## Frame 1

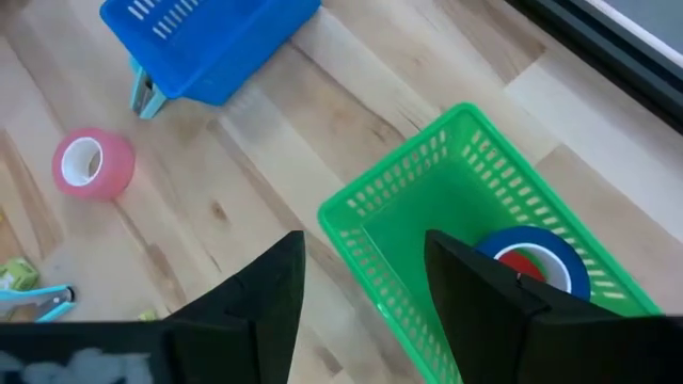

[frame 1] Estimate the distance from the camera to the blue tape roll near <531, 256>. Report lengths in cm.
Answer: Approx. 19.3 cm.
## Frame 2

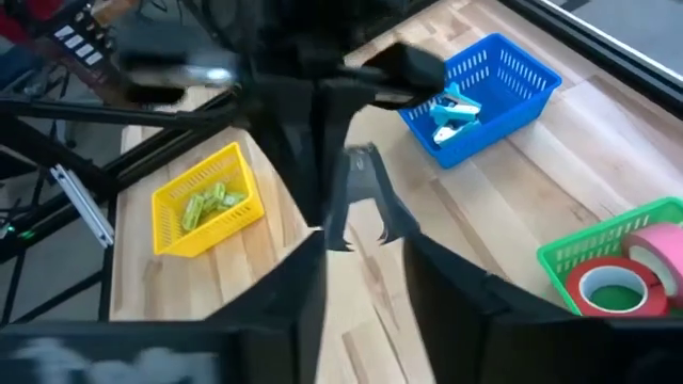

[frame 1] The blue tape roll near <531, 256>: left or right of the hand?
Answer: Right.
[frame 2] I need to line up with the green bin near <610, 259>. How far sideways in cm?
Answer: Right 21.1 cm.
